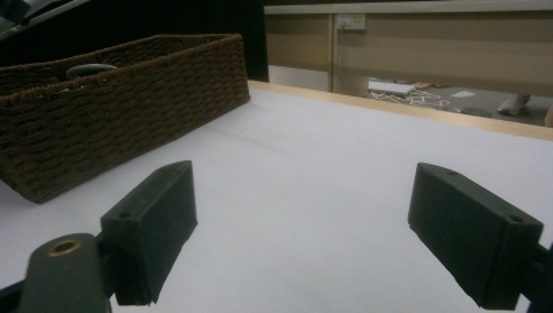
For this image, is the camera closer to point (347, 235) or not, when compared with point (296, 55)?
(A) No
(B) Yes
B
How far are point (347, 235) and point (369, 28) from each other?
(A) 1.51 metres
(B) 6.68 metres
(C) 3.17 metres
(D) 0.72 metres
A
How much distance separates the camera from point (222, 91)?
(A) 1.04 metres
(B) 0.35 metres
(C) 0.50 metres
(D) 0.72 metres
C
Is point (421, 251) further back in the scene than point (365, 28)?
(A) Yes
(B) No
B
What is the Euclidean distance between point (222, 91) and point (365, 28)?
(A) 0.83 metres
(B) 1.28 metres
B
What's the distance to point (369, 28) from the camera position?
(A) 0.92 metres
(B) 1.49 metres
B
